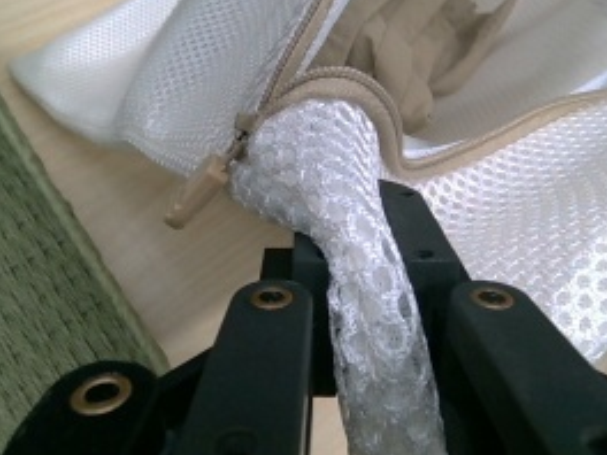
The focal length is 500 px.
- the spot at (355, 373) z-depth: 0.08 metres
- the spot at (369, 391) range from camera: 0.08 metres
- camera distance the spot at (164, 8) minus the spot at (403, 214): 0.30 metres
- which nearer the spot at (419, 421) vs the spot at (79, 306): the spot at (419, 421)
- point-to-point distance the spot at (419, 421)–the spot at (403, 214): 0.04 metres
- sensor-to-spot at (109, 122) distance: 0.36 metres
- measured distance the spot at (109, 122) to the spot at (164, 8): 0.11 metres
